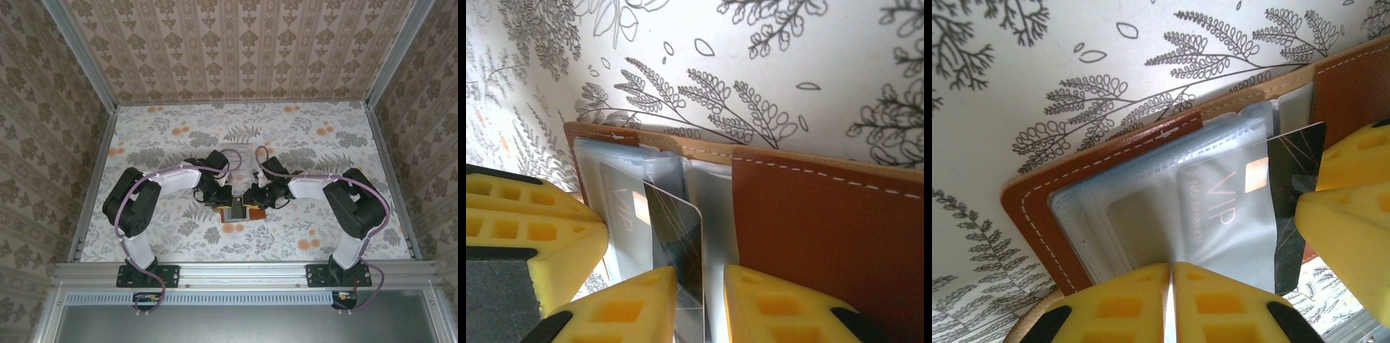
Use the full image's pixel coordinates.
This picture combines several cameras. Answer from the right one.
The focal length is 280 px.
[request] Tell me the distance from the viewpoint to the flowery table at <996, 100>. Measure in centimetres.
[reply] 6.0 centimetres.
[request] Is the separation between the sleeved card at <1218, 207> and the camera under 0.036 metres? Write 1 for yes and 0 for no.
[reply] 0
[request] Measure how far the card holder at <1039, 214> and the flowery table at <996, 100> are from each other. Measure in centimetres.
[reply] Just about 3.1 centimetres.
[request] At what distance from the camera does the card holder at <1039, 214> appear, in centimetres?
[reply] Its depth is about 7.4 centimetres.
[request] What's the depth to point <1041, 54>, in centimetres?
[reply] I'd say 6.0 centimetres.
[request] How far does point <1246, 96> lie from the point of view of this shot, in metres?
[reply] I'd say 0.086 metres.
